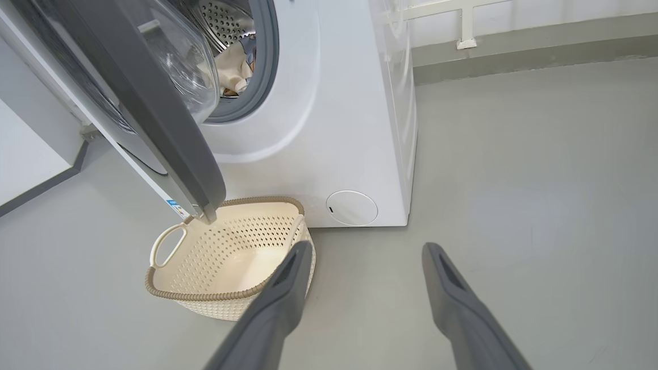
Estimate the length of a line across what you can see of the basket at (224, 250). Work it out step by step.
Real span ≈ 23.8 cm
Opposite edges: (175, 301), (278, 196)
Apparent span = √((278 − 175)² + (301 − 196)²) = 147 px
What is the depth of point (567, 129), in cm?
67.8
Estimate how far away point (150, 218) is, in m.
0.84
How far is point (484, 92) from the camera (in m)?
0.92
